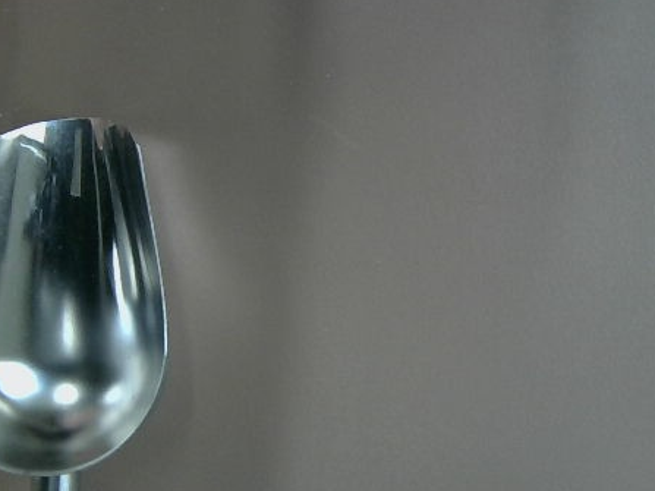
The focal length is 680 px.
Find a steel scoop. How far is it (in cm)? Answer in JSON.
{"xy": [54, 331], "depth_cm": 28.5}
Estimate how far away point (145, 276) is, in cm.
28.2
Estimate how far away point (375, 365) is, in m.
0.30
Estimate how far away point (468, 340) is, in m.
0.30
